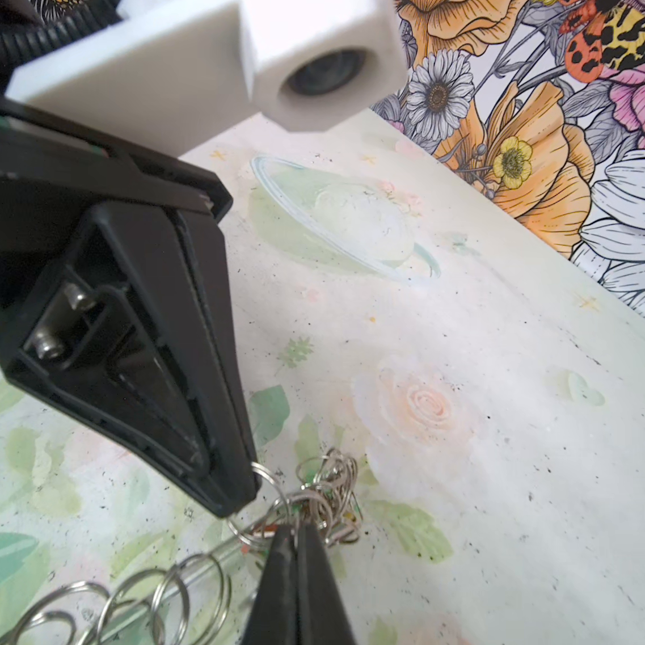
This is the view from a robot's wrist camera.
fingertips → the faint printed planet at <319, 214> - 392 millimetres
